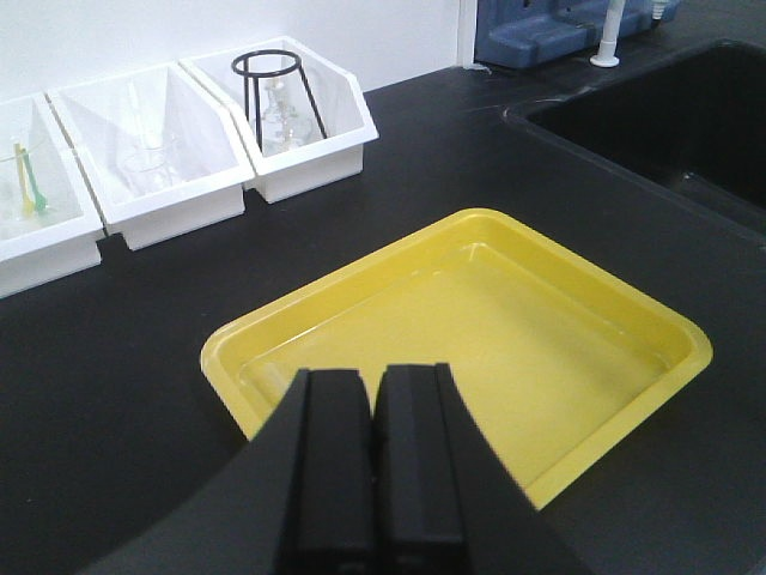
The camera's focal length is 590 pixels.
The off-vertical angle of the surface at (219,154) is 6°.
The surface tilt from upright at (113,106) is 4°.
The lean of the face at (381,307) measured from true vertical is 87°.
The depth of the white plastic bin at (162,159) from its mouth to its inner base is 4.0 in.
